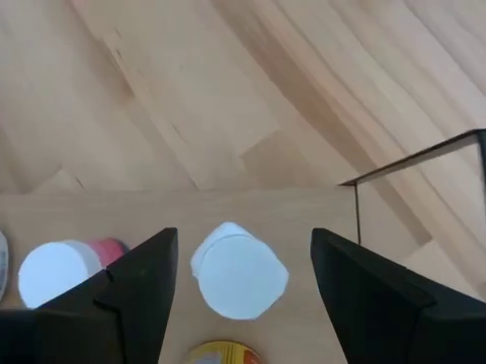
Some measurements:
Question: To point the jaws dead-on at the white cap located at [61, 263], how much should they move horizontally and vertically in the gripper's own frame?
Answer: left: 89 millimeters / down: 40 millimeters

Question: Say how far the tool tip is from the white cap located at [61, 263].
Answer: 107 millimeters

